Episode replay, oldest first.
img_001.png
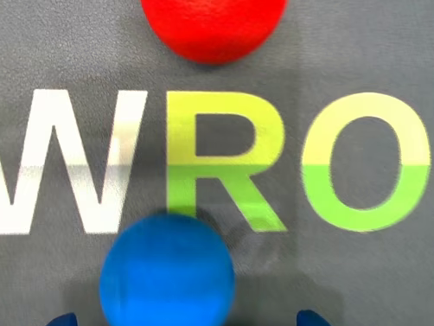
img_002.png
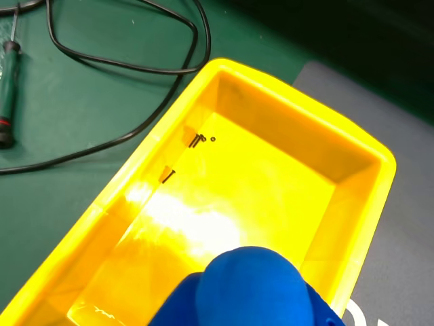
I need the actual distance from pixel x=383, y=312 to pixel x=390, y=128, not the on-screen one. Looks like 16.7 centimeters.
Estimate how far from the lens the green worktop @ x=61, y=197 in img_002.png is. 18.8 centimeters or so.
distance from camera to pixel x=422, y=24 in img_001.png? It's roughly 10.2 centimeters from the lens.
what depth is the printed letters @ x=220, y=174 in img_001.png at 9.9 centimeters or so.
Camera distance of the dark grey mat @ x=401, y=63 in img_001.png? Estimated at 10.2 centimeters.
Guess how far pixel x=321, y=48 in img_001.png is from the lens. Somewhere near 9.9 centimeters.
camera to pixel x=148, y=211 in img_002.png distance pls 18.9 centimeters, roughly.
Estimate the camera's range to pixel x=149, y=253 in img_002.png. Roughly 17.8 centimeters.
